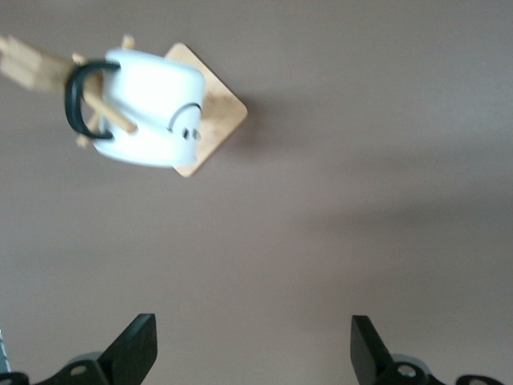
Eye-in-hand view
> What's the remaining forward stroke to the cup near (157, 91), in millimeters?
approximately 120 mm
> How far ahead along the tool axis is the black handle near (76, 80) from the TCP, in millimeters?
approximately 93 mm
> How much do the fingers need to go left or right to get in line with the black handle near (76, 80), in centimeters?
left: 13.7 cm
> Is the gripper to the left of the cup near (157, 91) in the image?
no
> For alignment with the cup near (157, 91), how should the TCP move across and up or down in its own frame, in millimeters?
left: 87 mm and up: 148 mm
